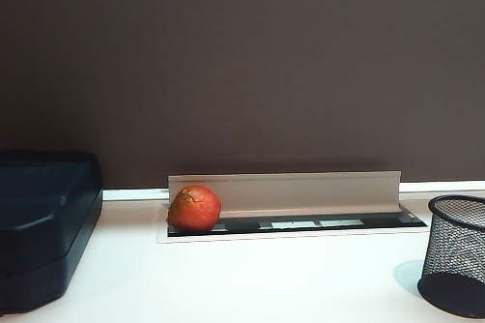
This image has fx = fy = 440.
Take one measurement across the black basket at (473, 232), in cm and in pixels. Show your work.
Physical size: about 12.7 cm
Edges: (458, 314), (481, 198)
Apparent size = sqrt((481 - 458)^2 + (314 - 198)^2) = 118 px
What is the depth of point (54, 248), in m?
0.421
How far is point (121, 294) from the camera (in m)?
0.453
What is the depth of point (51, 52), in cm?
59.2
